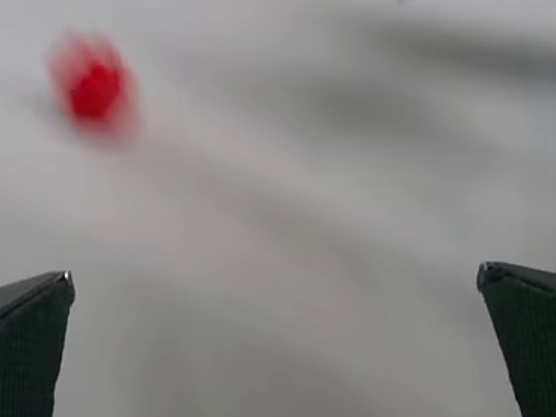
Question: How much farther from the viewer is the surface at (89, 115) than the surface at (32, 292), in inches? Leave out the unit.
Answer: 10.9

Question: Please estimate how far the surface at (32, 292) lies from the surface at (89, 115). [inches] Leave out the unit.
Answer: 11.6

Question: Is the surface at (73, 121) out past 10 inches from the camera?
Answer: yes

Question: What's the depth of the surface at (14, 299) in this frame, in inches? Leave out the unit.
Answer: 3.1

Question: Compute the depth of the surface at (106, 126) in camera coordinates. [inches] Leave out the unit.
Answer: 14.3

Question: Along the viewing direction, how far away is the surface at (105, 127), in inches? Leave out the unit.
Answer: 14.3

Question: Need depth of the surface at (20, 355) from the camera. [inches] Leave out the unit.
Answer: 2.9

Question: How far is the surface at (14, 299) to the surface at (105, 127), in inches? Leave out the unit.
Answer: 11.8

